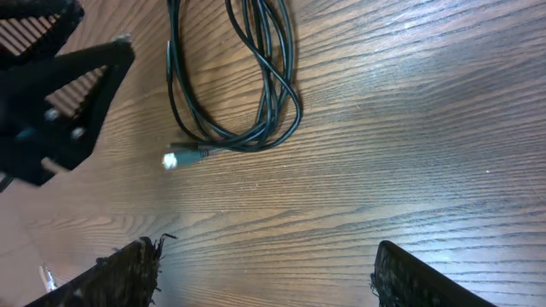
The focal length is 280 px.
Would the point at (427, 25) be more than 10 centimeters from the camera in this shot?
Yes

Depth estimate for the point at (328, 201), please. In cm, please. Leave out the unit.
25.8

Which sits further from the lens, the point at (467, 27) or the point at (345, 16)?
point at (345, 16)

Give me the range from the camera to the point at (223, 217). In cm, please. Leave out the unit.
33.6

Is the gap between the camera and the point at (222, 174) smaller than 44 centimeters?
Yes

distance camera the point at (389, 85)
In cm, please. Leave out the unit.
20.3

